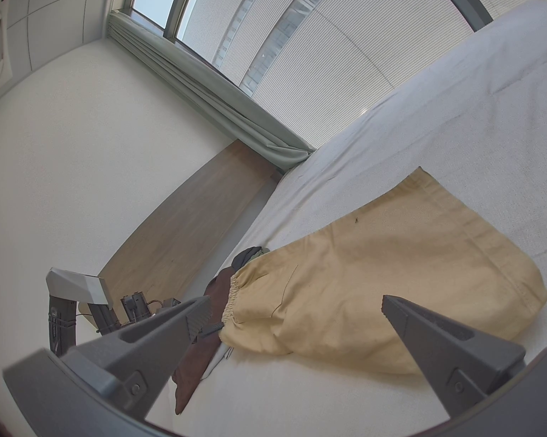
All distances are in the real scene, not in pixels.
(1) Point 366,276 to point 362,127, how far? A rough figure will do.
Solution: ~28 inches
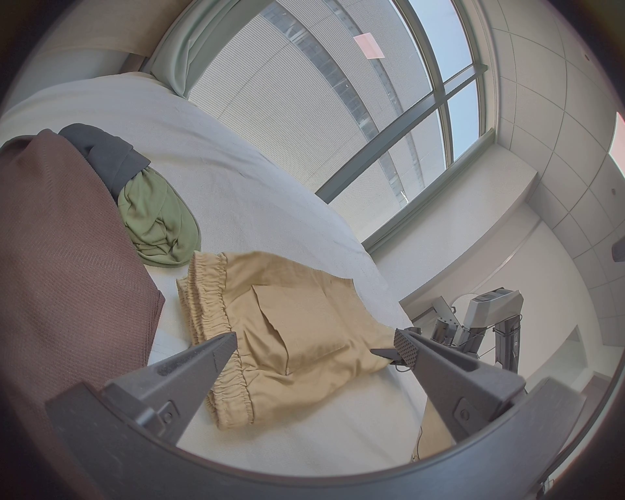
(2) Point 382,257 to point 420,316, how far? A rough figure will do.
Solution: ~43 inches
